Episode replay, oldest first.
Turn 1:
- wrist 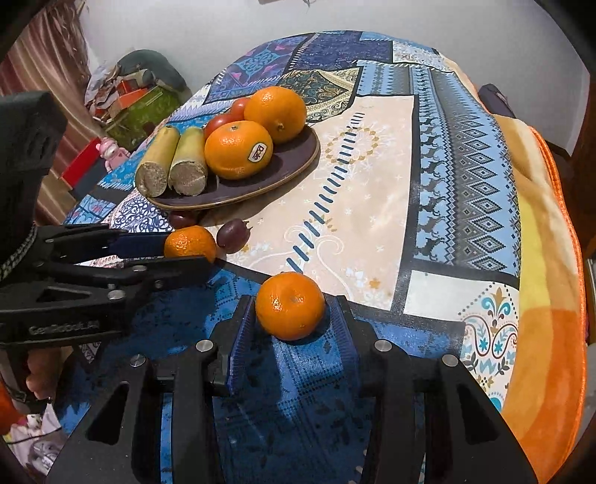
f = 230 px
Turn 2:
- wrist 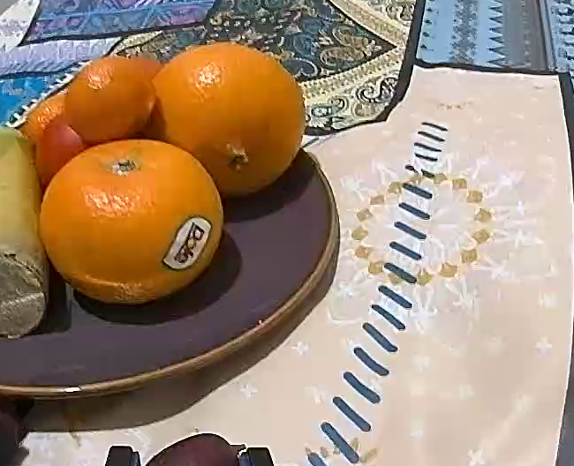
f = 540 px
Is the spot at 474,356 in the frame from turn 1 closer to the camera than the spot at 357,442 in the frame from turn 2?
yes
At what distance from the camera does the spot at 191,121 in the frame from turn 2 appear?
20 cm
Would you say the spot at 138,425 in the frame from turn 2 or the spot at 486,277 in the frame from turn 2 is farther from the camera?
the spot at 486,277 in the frame from turn 2
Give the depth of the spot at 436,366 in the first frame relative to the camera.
6 cm
